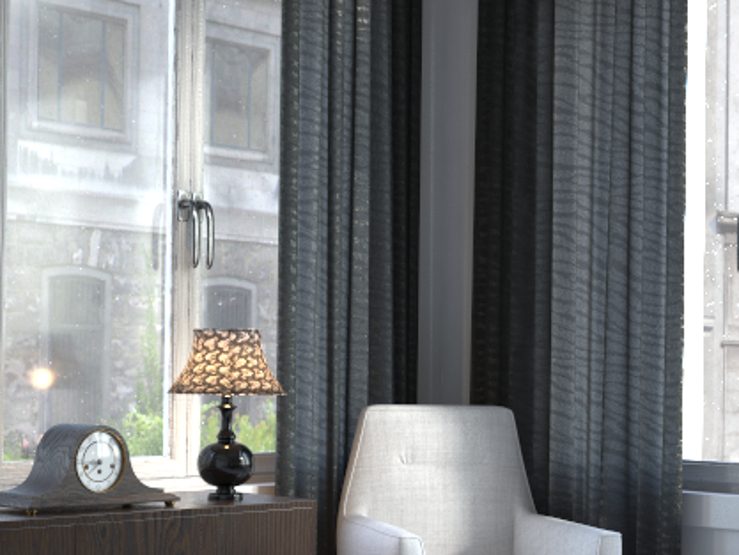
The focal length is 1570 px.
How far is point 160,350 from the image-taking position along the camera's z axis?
400cm

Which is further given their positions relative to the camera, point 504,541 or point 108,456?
point 504,541

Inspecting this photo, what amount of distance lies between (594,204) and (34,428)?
160 centimetres

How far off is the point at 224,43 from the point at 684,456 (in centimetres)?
165

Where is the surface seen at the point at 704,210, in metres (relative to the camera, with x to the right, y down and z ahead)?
(0.89, -0.18, 4.26)

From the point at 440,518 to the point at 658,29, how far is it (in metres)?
1.41

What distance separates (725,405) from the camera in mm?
4181

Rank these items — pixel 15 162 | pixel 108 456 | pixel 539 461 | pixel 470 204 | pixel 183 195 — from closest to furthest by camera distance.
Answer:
pixel 108 456 → pixel 15 162 → pixel 183 195 → pixel 539 461 → pixel 470 204

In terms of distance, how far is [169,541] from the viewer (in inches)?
131

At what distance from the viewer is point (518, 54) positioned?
4489mm

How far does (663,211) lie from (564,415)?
0.62m

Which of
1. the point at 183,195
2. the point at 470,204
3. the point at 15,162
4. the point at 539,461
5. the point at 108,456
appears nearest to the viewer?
the point at 108,456

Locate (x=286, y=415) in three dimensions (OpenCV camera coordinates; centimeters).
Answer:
(-22, 36, 410)

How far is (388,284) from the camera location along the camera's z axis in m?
4.36

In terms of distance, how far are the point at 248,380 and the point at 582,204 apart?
47.8 inches

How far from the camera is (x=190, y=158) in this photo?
4060 millimetres

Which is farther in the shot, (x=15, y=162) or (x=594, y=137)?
(x=594, y=137)

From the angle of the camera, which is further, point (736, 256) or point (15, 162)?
point (736, 256)

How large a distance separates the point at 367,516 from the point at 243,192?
931 mm

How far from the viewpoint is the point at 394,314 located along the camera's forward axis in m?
4.43

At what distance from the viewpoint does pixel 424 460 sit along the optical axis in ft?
13.9

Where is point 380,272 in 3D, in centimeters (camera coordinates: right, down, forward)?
(3, -1, 436)

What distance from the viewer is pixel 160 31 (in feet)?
13.2
